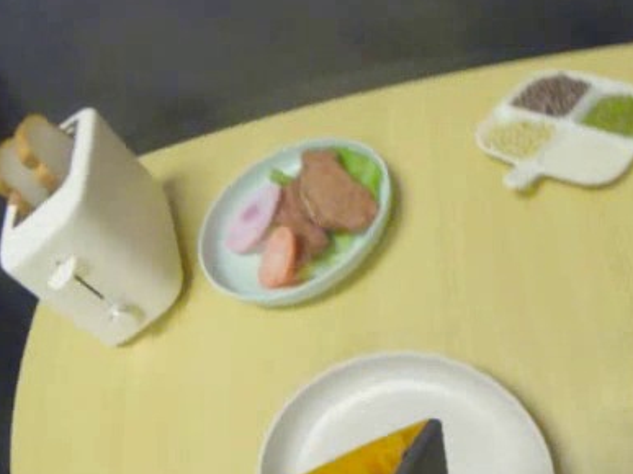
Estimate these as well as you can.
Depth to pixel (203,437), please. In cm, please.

I'd estimate 42.6 cm.

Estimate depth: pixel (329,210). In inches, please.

It's about 19.3 in away.

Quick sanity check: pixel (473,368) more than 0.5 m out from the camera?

no

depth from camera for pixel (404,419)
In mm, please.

It's 348 mm away.

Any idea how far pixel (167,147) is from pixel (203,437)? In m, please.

Best guess: 0.537 m.

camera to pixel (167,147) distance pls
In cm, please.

It's roughly 82.5 cm from the lens.

